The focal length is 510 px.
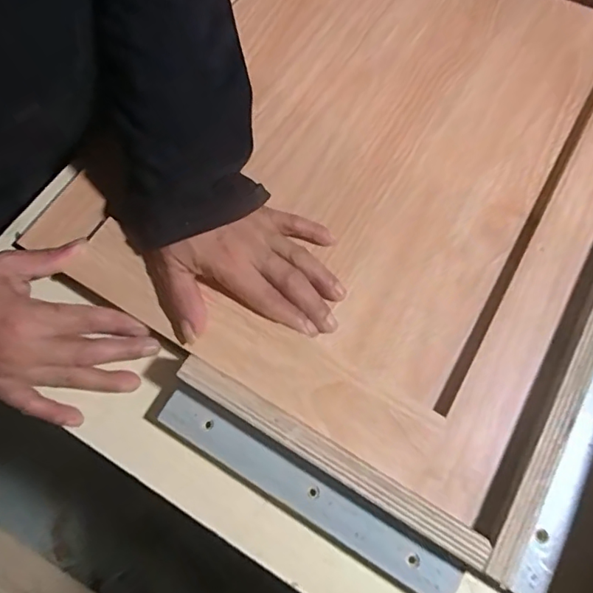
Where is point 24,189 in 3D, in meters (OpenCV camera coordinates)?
(-0.237, -0.095, 0.456)

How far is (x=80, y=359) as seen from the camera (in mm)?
365

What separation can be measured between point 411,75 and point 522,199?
159 mm

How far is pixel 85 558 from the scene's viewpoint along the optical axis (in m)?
1.065

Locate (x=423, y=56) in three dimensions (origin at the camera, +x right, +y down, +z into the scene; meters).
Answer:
(0.123, -0.232, 0.474)

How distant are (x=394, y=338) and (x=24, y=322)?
257 millimetres

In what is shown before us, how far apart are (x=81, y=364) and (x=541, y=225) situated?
0.363 meters

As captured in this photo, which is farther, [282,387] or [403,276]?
[403,276]

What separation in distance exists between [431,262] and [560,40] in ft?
0.886

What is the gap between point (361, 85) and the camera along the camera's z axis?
0.462 meters

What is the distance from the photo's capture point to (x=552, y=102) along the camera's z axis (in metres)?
0.444

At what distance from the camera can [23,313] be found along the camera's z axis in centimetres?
35.2

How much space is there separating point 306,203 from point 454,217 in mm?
125

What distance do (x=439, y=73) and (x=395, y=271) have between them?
0.691 ft

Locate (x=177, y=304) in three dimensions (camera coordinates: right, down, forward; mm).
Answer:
(-83, 5, 364)

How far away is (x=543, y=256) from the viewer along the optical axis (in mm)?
393

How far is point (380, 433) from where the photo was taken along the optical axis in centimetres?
35.2

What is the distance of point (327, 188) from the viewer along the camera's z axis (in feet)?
1.385

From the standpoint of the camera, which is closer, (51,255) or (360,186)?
(51,255)

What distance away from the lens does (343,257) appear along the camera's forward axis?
1.318 feet
